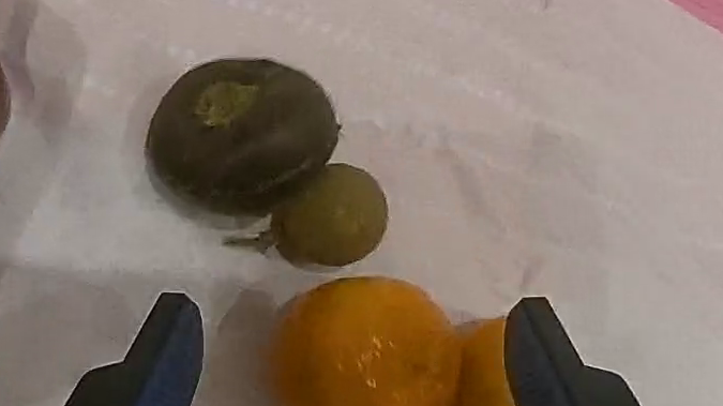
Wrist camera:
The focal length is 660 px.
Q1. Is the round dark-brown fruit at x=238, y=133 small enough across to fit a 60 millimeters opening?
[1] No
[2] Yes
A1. 2

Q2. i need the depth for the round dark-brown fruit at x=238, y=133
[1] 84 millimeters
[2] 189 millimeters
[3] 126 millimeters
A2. 3

